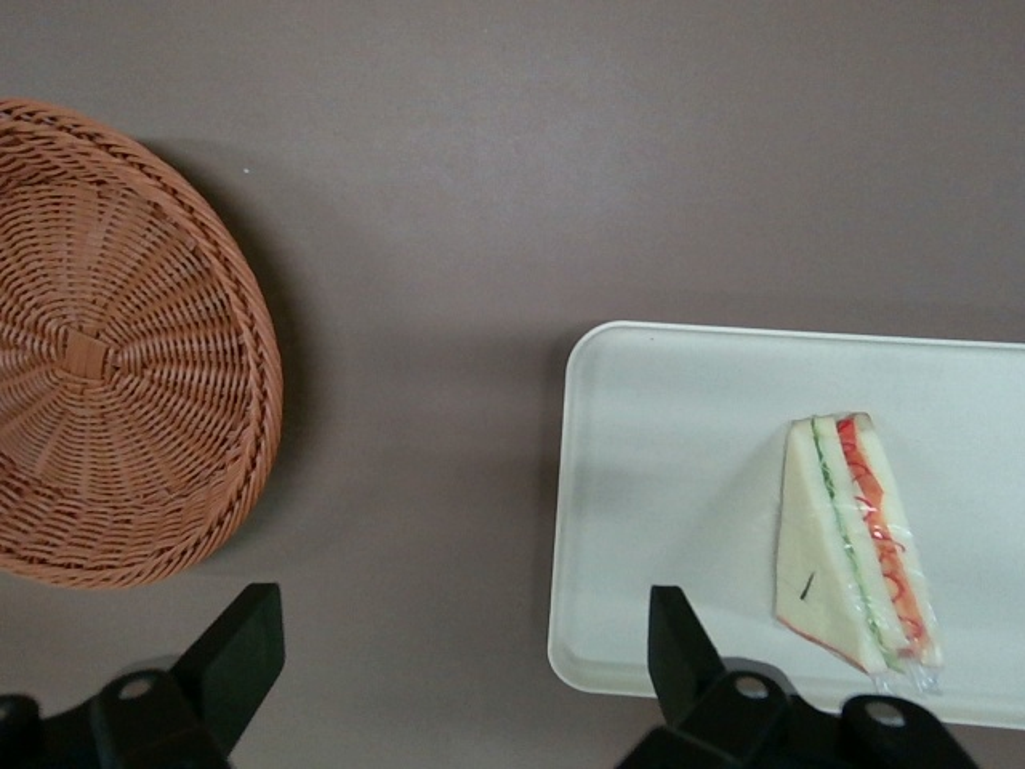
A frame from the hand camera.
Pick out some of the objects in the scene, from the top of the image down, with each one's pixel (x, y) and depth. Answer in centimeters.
- brown wicker basket: [141, 393]; 40.8 cm
- white tray: [673, 438]; 40.5 cm
- wrapped sandwich: [851, 582]; 33.6 cm

